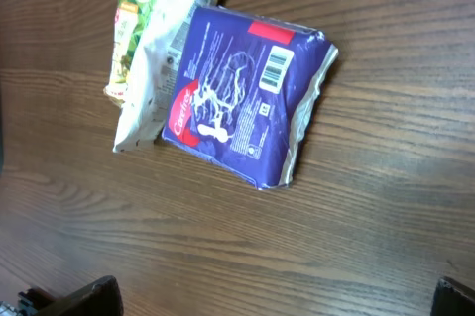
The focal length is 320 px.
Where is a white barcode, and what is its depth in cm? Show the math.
Pixel: (281, 54)
Edges: (267, 90), (283, 49)
Apparent size = sqrt((283 - 267)**2 + (90 - 49)**2) = 44 px
True size ~ 3.2 cm
Depth = focal length * true size / apparent size = 320 * 3.2 / 44 = 23.3 cm
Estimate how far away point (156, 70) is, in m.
0.324
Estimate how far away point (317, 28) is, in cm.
28.2
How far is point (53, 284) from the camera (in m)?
0.519
